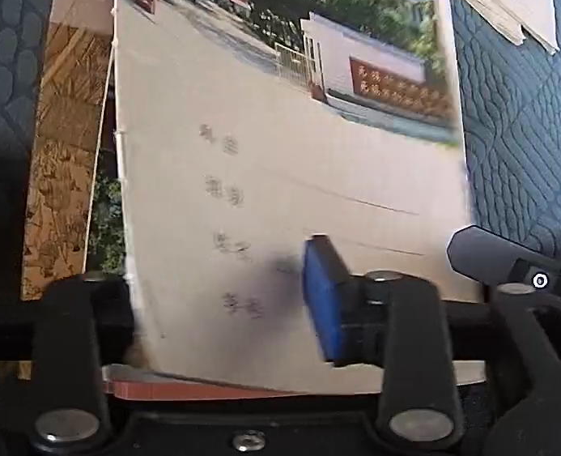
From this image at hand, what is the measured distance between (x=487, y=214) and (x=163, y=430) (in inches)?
11.94

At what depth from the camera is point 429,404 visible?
6.9 centimetres

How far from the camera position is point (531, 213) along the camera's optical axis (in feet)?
1.20

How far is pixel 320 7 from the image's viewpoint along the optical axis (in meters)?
0.22

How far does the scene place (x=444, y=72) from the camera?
0.808 ft

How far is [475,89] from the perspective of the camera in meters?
0.35

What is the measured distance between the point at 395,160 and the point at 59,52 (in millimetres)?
130

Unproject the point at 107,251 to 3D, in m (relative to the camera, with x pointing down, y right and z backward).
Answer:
(0.009, -0.060, -0.206)

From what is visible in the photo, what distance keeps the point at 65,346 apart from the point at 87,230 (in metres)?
0.13

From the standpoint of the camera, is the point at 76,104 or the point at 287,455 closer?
the point at 287,455

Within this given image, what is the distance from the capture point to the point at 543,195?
0.38m

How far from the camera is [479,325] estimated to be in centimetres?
9.3

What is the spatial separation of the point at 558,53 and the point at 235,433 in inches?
18.04

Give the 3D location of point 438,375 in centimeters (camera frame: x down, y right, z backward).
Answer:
(1.9, 2.0, -7.5)

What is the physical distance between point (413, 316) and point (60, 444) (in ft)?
0.18

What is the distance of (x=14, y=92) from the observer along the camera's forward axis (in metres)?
0.20

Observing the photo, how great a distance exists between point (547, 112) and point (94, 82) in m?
0.32

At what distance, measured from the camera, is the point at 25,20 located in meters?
0.20

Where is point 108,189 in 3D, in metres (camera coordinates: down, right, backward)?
(-0.012, -0.061, -0.209)
